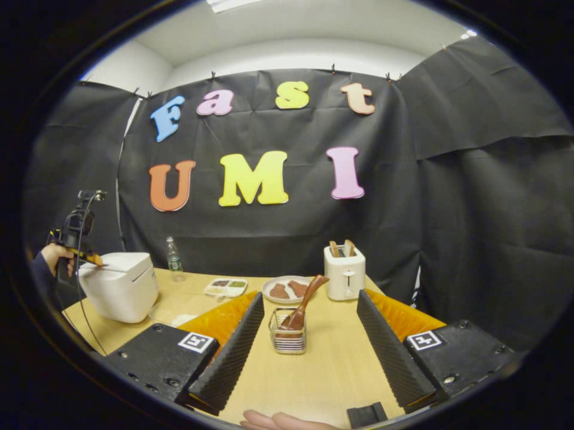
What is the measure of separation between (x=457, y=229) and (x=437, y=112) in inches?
26.63

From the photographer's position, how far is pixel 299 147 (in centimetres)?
92.7

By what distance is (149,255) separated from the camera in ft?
1.675

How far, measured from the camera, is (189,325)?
8.4 cm

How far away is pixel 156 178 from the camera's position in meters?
0.866

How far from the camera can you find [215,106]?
91.1 cm

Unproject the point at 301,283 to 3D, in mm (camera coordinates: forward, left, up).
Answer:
(695, -50, -301)

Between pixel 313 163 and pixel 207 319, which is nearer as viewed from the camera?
pixel 207 319

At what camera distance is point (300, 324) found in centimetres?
33.0

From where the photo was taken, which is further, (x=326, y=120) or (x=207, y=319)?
(x=326, y=120)

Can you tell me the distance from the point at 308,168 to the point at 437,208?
2.278ft

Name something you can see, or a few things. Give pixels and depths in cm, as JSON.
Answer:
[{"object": "holder", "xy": [287, 340], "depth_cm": 30.4}]

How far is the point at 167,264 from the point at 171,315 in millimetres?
565

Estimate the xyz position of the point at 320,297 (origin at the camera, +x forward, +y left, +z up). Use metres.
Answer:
(0.580, -0.108, -0.317)

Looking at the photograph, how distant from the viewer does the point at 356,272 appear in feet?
1.725

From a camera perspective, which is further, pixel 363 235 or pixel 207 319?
pixel 363 235

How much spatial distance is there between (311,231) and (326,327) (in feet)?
1.772

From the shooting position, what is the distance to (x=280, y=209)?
0.908 meters
